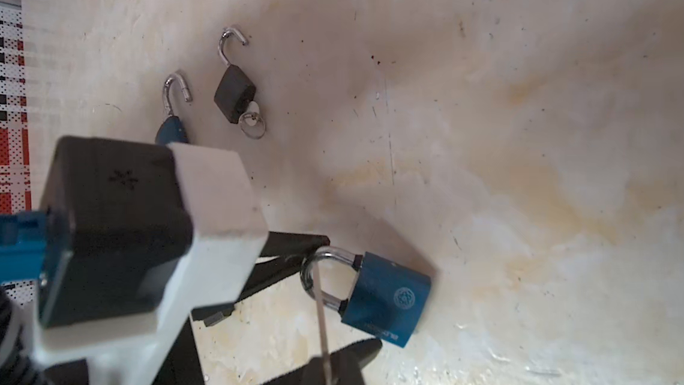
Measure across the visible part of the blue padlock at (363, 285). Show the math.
True size ≈ 3.4 cm
Edge pixels: (348, 324), (376, 255)
Size in pixels = √((376 − 348)² + (324 − 255)²) = 74 px
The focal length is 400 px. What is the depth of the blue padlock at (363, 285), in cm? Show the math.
Depth = focal length × true size ÷ size in pixels = 400 × 3.4 ÷ 74 = 18.4 cm
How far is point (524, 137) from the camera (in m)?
0.173
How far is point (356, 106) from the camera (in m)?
0.233
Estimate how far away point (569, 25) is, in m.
0.163
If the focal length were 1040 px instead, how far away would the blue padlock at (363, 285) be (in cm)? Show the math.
Depth = focal length × true size ÷ size in pixels = 1040 × 3.4 ÷ 74 = 47.8 cm
